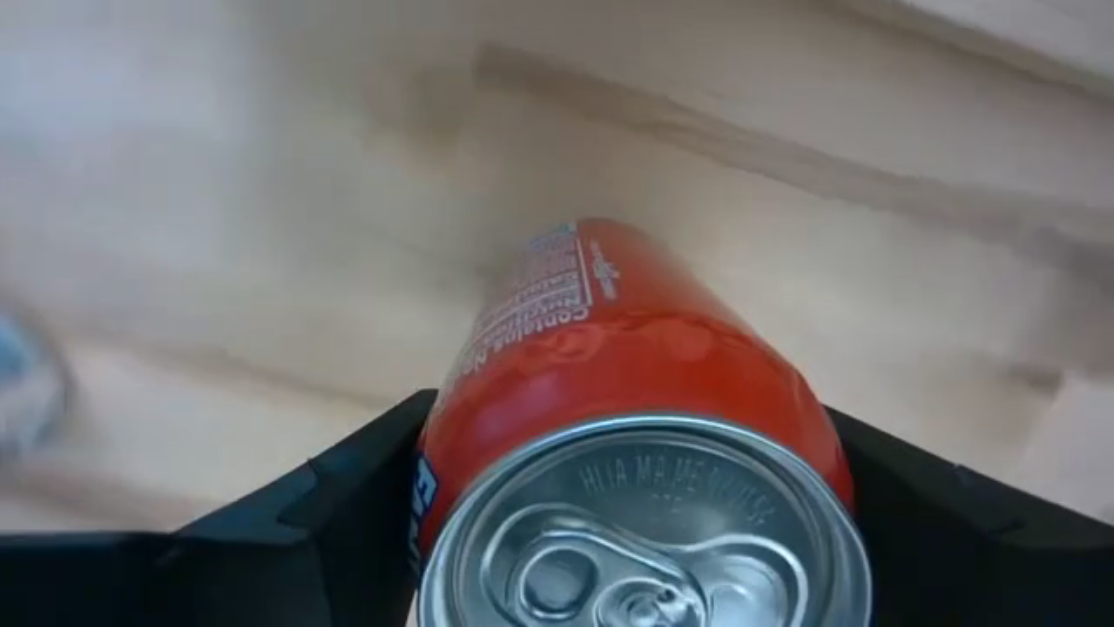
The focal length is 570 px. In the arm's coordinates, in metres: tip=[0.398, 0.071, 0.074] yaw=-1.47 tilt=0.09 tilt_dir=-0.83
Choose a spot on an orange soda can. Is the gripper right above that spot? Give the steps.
Orange soda can: pixel (610, 350)
Where the gripper would land: (614, 417)
Gap right in the image: about -0.006 m
Gap up in the image: about 0.025 m
Image right, in the arm's axes = (cos(yaw), sin(yaw)) = (cos(-1.47), sin(-1.47)) = (0.101, -0.995)
Image up, in the arm's axes = (-sin(yaw), cos(yaw)) = (0.995, 0.101)
Move = gap right * image right + gap up * image up = -0.006 * (0.101, -0.995) + 0.025 * (0.995, 0.101) = (0.024, 0.008) m
Target = tip + move = (0.398, 0.071) + (0.024, 0.008) = (0.422, 0.079) m
Length of the move = sqrt(0.024^2 + 0.008^2) = 0.025 m
Lined up (within 0.02 m)? 0.025 >= 0.02, so no
